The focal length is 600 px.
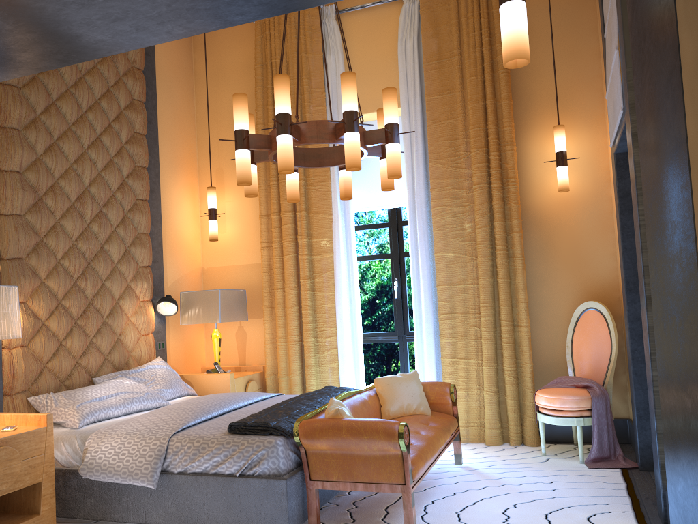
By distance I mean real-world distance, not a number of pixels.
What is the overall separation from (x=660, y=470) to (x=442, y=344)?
7.60 ft

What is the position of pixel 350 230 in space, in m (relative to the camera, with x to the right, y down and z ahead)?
(0.01, -0.41, 5.56)

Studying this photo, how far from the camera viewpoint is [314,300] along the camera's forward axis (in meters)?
5.61

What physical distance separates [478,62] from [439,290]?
1962mm

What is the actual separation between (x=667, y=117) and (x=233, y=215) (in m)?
5.30

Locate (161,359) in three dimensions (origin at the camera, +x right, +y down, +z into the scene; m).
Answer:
(-1.62, 0.73, 5.23)

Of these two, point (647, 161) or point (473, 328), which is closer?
point (647, 161)

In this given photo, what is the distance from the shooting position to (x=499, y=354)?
5.04 meters

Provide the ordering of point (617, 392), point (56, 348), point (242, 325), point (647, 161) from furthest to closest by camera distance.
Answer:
1. point (242, 325)
2. point (617, 392)
3. point (56, 348)
4. point (647, 161)

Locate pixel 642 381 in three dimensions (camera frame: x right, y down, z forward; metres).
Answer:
(1.97, 0.71, 4.06)

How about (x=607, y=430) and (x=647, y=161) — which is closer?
(x=647, y=161)

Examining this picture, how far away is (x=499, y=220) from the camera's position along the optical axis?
16.4 ft

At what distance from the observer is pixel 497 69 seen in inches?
201

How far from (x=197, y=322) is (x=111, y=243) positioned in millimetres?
1021

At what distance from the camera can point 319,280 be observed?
18.4 feet

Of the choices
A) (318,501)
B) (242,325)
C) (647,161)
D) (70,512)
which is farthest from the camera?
(242,325)

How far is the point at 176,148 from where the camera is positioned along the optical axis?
5928 millimetres

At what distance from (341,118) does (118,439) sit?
345cm

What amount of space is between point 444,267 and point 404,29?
7.19 ft

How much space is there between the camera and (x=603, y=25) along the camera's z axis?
4248 mm

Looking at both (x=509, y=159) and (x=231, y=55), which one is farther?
(x=231, y=55)

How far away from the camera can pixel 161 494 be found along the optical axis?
11.0 ft

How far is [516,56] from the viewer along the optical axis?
1.98 m
